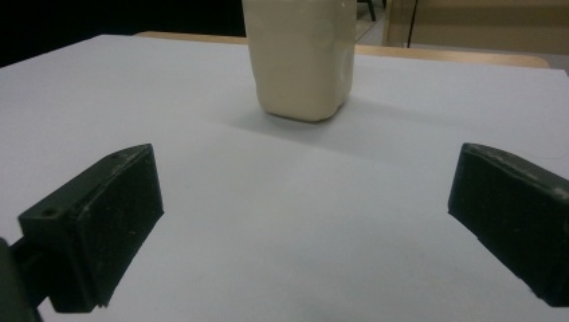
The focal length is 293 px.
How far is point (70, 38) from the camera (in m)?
1.18
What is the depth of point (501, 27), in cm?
121.3
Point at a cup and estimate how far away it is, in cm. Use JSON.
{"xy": [301, 56], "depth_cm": 23.7}
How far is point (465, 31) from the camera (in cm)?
128.5
